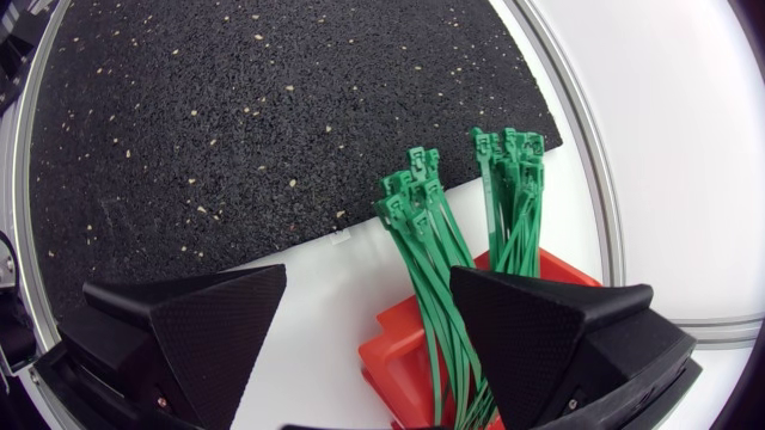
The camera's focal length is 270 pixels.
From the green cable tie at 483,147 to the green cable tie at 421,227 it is 59 millimeters.
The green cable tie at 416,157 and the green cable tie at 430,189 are 17 millimeters apart.
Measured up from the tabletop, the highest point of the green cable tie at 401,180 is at 86 millimeters.
